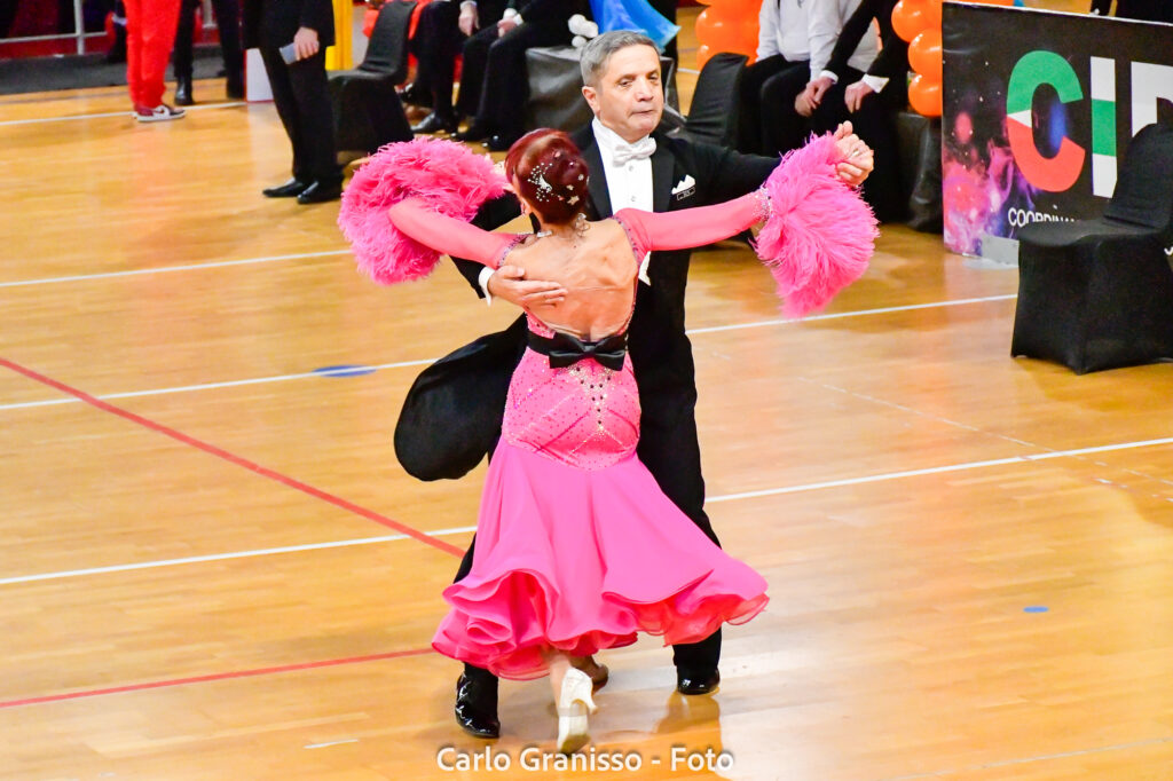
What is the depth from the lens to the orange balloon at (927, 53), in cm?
1918.3
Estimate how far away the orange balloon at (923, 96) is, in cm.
1941.7
